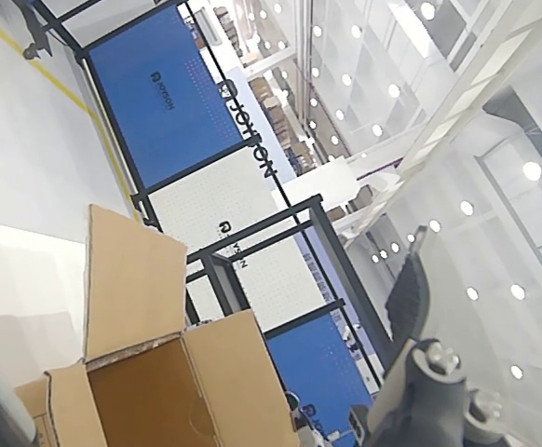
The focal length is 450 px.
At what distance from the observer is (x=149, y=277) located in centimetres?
44.1

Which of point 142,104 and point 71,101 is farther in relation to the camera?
point 142,104

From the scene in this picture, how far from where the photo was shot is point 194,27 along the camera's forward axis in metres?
4.019

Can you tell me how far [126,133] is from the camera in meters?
3.874

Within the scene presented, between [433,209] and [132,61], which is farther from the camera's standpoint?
[433,209]

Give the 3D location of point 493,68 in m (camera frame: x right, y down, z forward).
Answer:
(2.482, -1.744, 5.324)

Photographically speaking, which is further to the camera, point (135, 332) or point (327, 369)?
point (327, 369)

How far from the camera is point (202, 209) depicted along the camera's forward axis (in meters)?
3.636

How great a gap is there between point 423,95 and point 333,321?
14.001 ft

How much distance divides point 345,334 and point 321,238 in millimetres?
2255

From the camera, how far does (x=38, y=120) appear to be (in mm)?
2394

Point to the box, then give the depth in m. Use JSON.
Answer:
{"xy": [177, 403], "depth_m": 0.581}

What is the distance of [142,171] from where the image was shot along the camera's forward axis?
3.794 m

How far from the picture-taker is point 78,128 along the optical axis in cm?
308.9

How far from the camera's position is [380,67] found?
22.398 feet

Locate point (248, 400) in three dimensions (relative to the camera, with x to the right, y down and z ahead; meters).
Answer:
(-0.031, 0.240, 0.610)

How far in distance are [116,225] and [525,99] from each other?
6.274 m

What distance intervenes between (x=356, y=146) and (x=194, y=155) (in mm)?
4067
